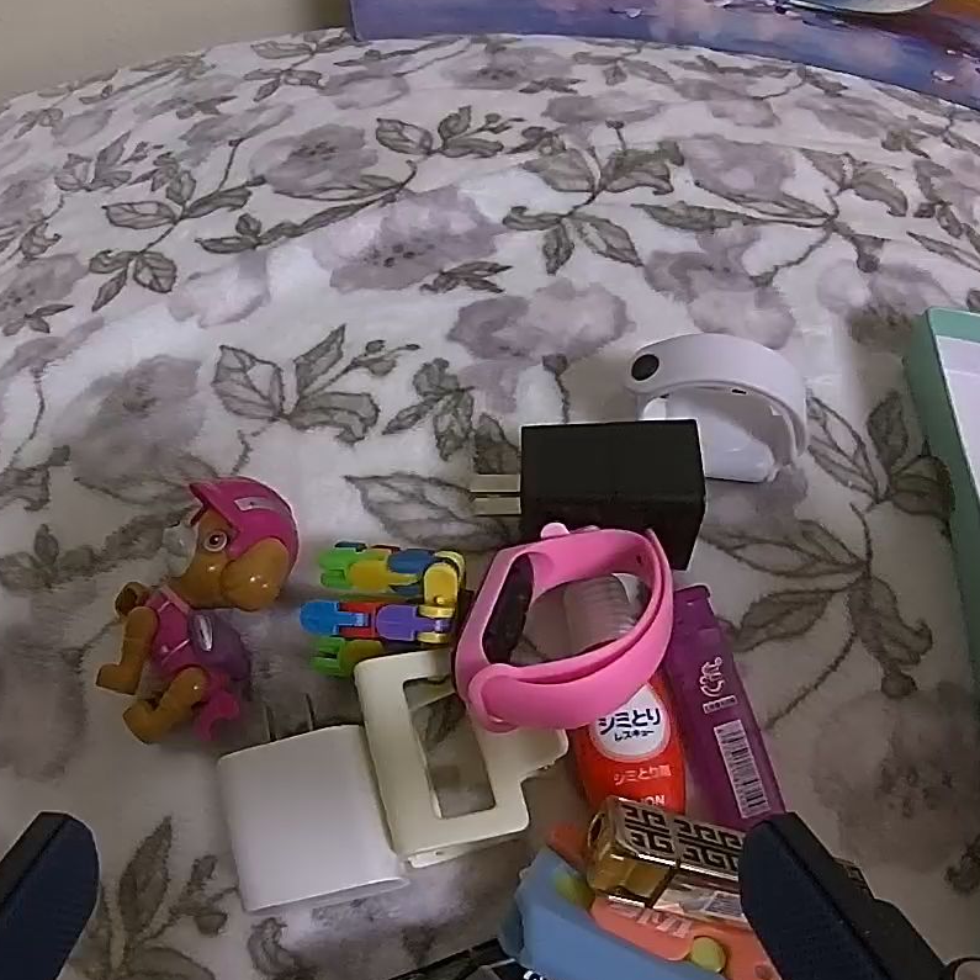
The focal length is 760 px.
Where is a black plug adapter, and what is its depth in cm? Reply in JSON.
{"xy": [610, 483], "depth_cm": 19.5}
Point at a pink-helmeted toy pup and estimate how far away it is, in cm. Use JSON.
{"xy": [204, 613], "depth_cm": 21.0}
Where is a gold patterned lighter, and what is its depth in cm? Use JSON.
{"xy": [666, 853], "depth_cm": 15.6}
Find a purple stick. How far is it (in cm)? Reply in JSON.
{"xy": [727, 730], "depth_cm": 19.1}
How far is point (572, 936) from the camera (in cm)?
15.5
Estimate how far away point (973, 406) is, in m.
0.230
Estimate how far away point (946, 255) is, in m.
0.266
